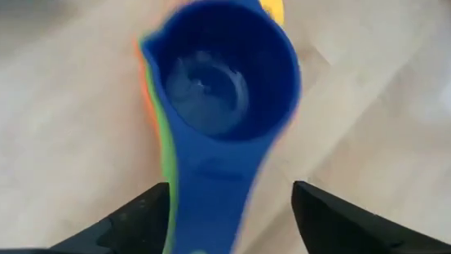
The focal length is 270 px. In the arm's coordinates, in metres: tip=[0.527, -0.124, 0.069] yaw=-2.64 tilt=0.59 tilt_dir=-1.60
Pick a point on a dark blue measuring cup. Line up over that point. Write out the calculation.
Dark blue measuring cup: at (220, 53)
Where the gripper would land: (220, 195)
Gap right in the image ≈ 0.013 m
Gap up in the image ≈ 0.085 m
Image right, in the arm's axes = (cos(yaw), sin(yaw)) = (cos(-2.64), sin(-2.64)) = (-0.877, -0.481)
Image up, in the arm's axes = (-sin(yaw), cos(yaw)) = (0.481, -0.877)
Move = gap right × image right + gap up × image up = 0.013 × (-0.877, -0.481) + 0.085 × (0.481, -0.877) = (0.029, -0.081) m
Goal = tip + move = (0.527, -0.124) + (0.029, -0.081) = (0.556, -0.205) m
Length of the move = √(0.029² + (-0.081)²) = 0.086 m
Lined up before moving (within 0.02 m)? 0.086 ≥ 0.02, so no
